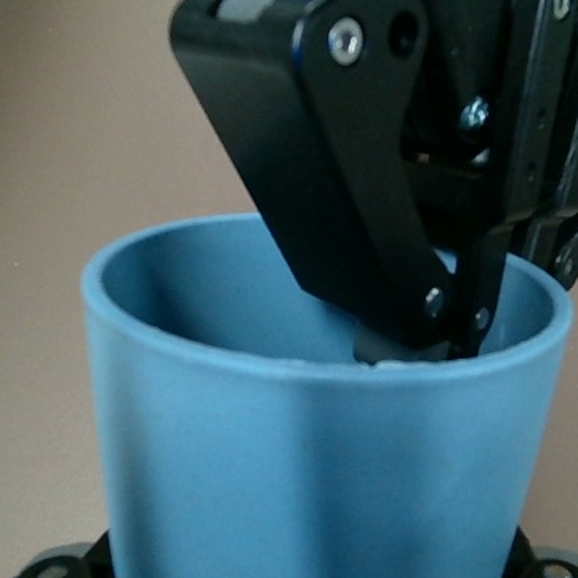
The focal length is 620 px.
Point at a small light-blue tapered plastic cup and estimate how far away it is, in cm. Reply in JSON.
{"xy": [303, 493], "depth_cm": 8.3}
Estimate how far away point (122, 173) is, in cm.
53.9
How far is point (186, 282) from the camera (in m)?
0.128
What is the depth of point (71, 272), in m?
0.507
